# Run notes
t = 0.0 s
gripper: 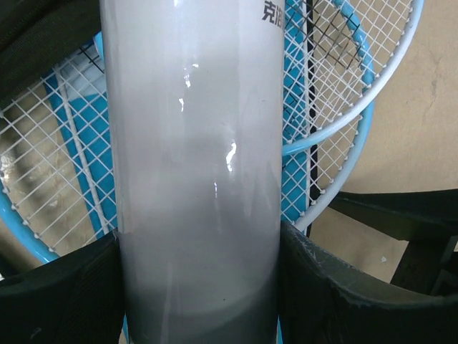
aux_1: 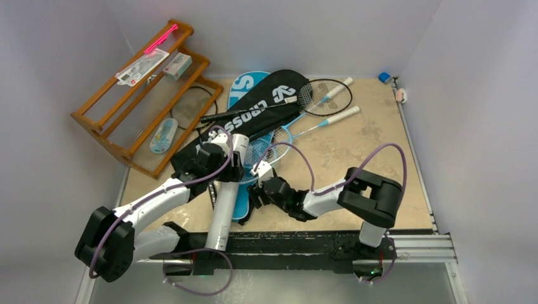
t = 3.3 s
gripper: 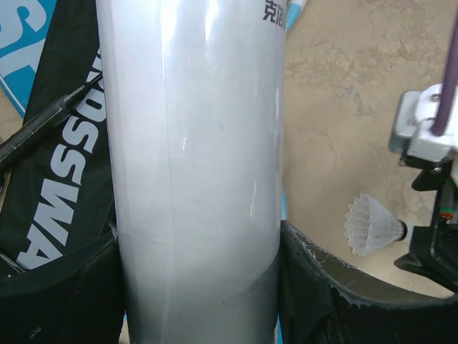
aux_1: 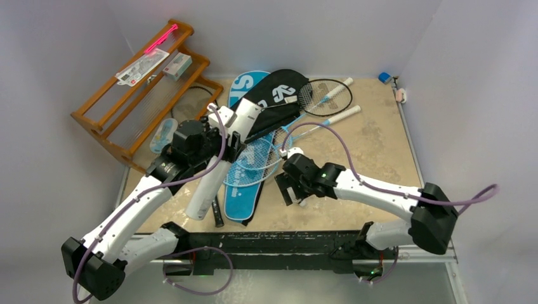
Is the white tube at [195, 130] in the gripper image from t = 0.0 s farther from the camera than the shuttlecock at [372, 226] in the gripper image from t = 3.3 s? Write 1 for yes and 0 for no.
0
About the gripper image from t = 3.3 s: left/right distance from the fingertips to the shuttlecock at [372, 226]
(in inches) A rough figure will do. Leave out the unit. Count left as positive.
-7
